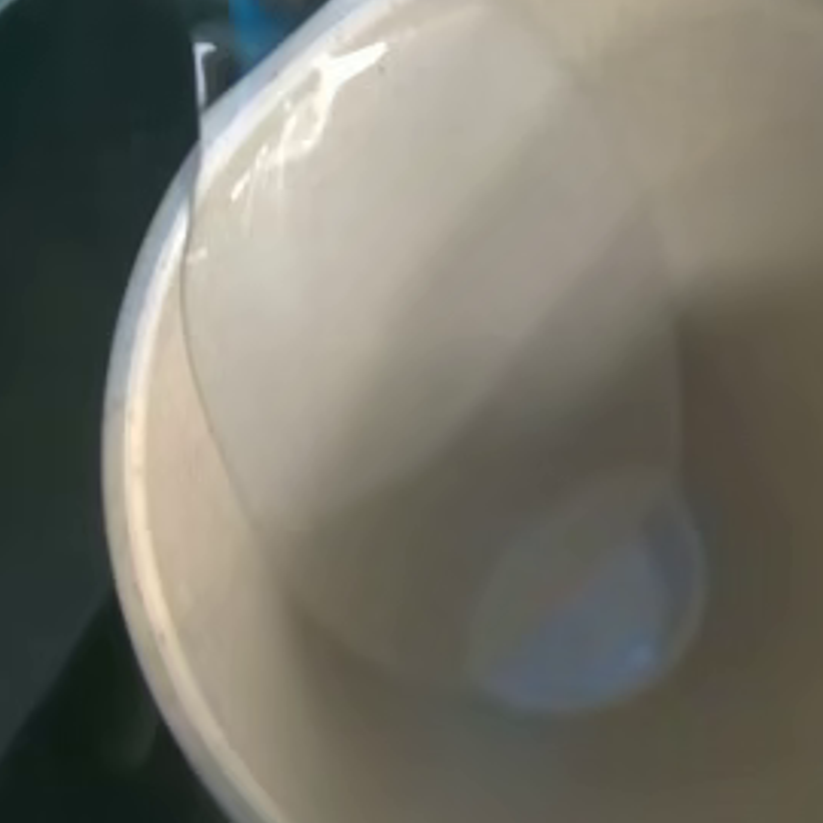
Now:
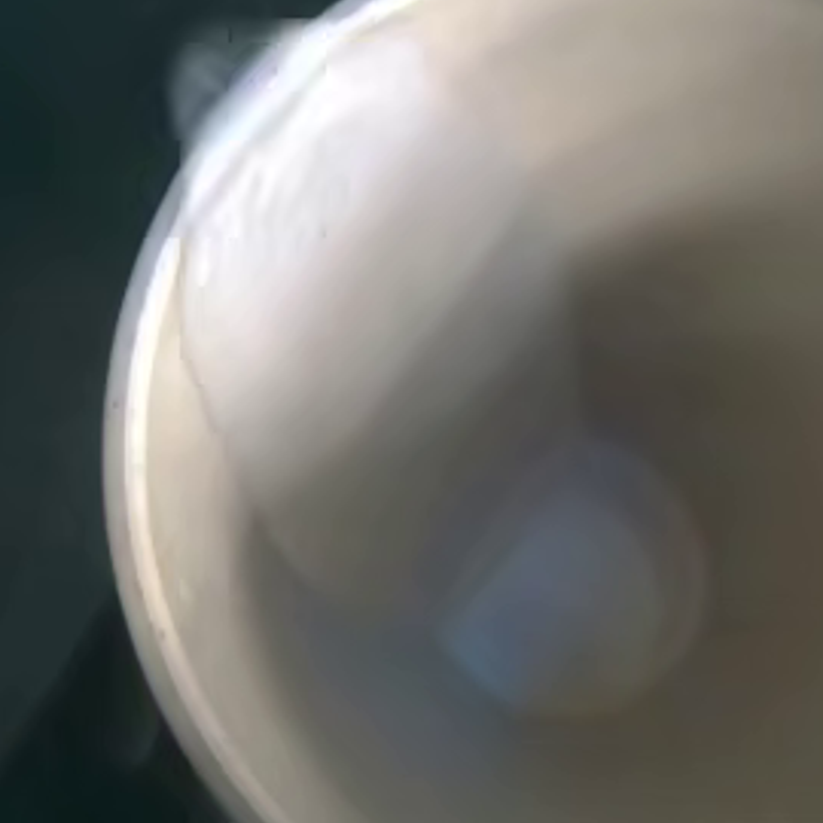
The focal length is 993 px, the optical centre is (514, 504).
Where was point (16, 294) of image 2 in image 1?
out of view
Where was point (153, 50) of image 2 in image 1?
out of view
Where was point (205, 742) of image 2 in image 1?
on the gripper
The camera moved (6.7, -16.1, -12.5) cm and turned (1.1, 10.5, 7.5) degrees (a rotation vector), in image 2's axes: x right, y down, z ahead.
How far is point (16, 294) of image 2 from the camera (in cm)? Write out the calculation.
Match in image 1: out of view, so can't triangulate
Depth ≈ 27.0 cm
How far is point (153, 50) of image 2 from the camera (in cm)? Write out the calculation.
Match in image 1: out of view, so can't triangulate
Depth ≈ 26.8 cm
